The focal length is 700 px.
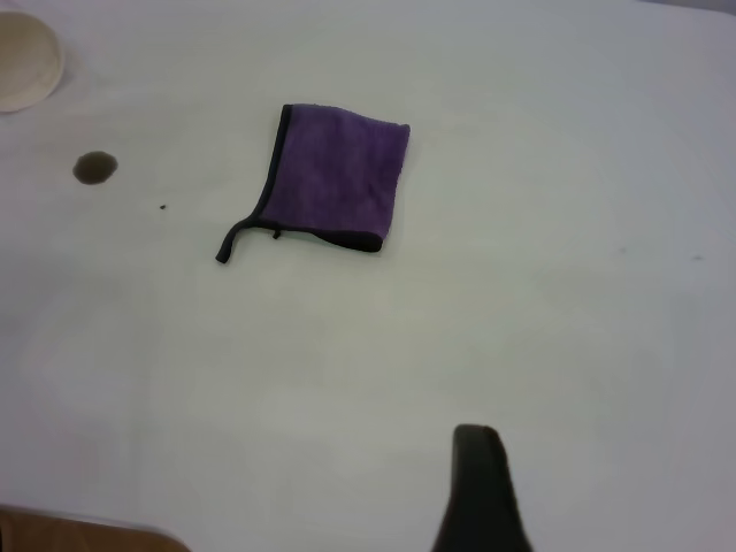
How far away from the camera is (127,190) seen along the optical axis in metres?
0.577

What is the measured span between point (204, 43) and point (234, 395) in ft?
1.181

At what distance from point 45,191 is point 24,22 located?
0.582ft

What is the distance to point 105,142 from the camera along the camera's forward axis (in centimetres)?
60.2

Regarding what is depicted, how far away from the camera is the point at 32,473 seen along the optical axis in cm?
45.7

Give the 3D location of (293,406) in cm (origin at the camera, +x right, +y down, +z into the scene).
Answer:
(-4.7, 8.6, 48.4)

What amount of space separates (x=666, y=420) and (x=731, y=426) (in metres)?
0.045

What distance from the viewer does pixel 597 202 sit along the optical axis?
0.584m

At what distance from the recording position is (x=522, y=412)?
1.600 feet

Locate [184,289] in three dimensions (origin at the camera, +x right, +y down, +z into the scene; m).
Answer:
(-0.134, 0.006, 0.530)

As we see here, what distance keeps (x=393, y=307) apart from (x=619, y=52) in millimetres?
361

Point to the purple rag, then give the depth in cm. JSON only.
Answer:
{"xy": [338, 175], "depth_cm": 57.3}

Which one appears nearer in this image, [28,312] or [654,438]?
[654,438]

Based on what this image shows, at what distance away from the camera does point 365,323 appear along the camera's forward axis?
0.519 meters

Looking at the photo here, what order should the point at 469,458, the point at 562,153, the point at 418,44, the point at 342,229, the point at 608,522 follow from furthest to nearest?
the point at 418,44 → the point at 562,153 → the point at 342,229 → the point at 608,522 → the point at 469,458

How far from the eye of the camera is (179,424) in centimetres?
47.6

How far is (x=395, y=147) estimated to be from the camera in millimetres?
593

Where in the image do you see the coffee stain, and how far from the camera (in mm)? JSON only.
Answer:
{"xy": [94, 168], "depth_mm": 587}

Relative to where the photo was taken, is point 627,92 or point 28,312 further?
point 627,92
